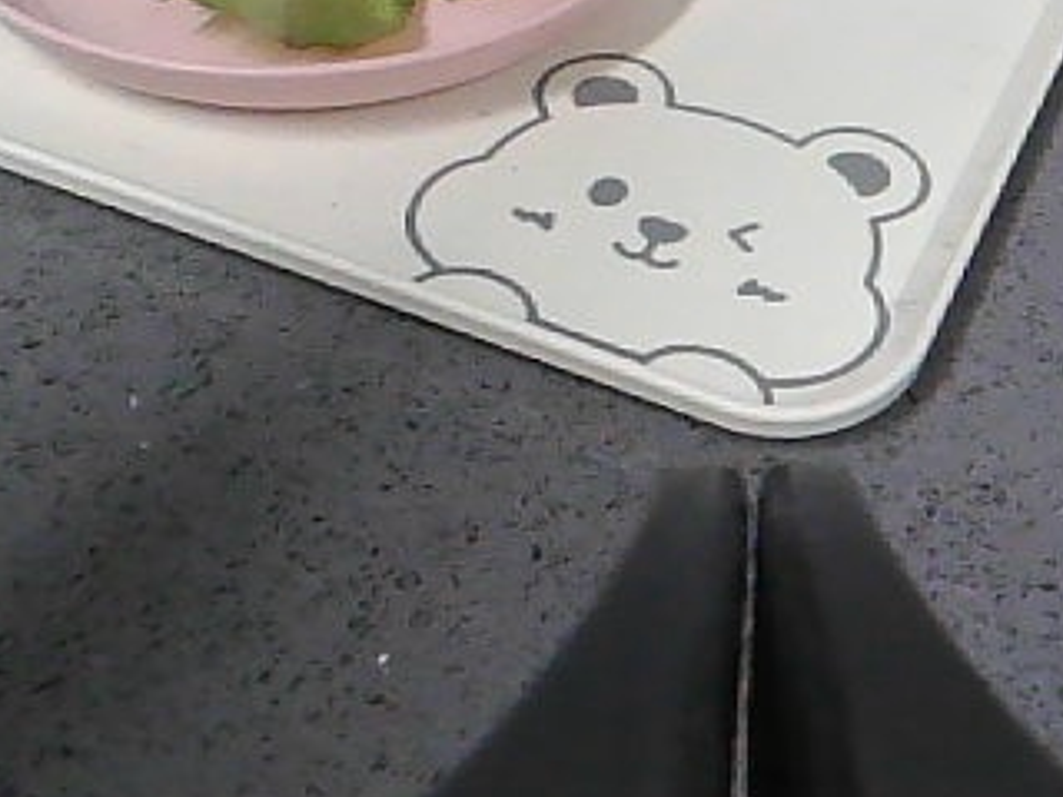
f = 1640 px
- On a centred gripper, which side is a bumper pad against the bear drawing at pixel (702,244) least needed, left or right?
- left
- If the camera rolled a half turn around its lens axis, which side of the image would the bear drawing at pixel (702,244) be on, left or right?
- left
